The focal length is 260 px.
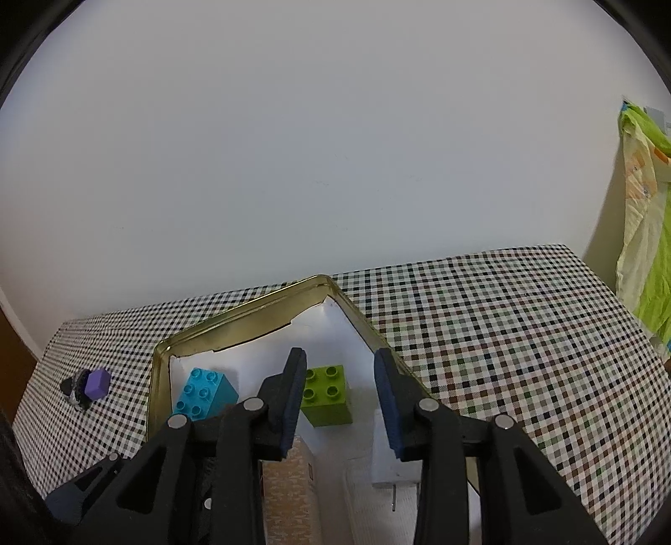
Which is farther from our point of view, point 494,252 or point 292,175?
point 494,252

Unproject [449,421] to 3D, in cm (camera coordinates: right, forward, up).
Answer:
(3.1, 6.1, -3.8)

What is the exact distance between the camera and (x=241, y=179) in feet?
0.86

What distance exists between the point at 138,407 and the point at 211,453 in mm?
246

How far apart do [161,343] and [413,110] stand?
34.9 cm

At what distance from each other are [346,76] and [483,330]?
0.950 feet

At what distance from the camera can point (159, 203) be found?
0.27 metres

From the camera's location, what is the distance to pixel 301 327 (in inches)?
10.09

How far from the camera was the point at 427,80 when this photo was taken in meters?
0.19

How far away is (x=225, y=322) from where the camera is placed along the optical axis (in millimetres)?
234

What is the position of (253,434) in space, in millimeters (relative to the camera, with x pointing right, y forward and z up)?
(-25, 64, -43)

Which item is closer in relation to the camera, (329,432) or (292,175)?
(329,432)

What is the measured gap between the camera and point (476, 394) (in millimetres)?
175

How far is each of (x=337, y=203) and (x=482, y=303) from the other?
0.20m

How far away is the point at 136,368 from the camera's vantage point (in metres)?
0.25

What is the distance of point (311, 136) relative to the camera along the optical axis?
237mm

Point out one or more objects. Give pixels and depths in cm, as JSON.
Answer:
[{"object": "beige patterned block", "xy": [288, 485], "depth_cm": 10.6}, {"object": "green brick", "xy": [326, 394], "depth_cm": 15.6}, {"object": "gold tin", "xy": [234, 319], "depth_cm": 23.6}, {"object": "checked tablecloth", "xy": [482, 336], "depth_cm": 21.9}, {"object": "white charger plug", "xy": [392, 468], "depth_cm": 10.4}]

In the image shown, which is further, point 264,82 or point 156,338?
point 156,338
